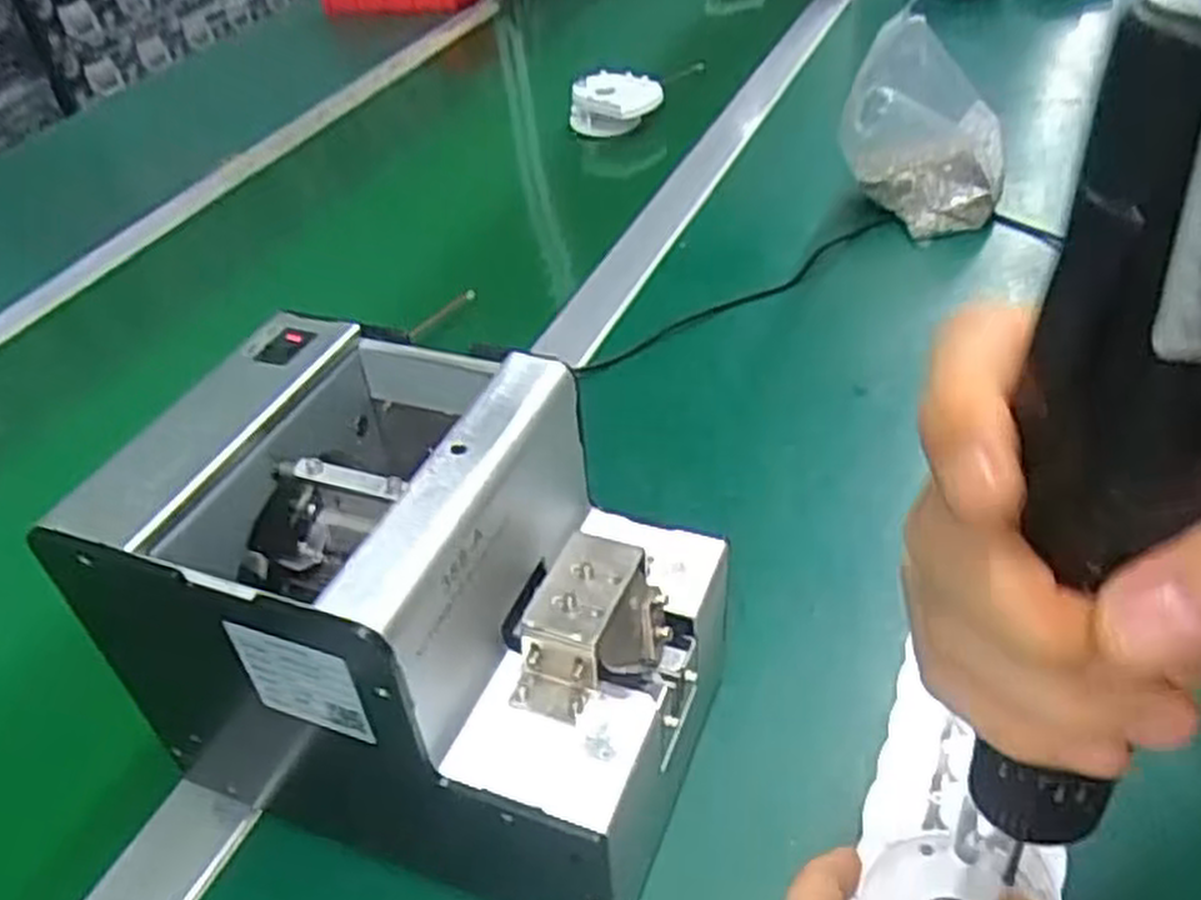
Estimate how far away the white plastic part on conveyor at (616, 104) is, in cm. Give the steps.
Edges: (570, 102), (663, 102)
Actual size ≈ 8.8 cm
Size in pixels = 663 - 570 = 93 px
Focal length ≈ 940 px
Depth = focal length * actual size / size in pixels = 940 * 8.8 / 93 = 88.9 cm
